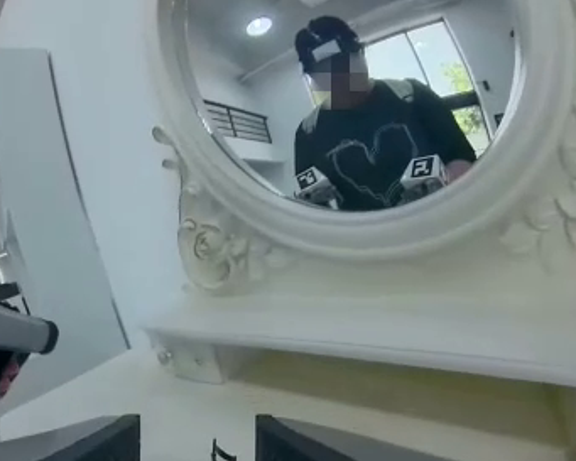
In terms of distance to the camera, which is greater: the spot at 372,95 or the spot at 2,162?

spot at 2,162

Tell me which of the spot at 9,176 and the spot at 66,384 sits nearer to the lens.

spot at 66,384

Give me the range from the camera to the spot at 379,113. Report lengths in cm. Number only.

31.6

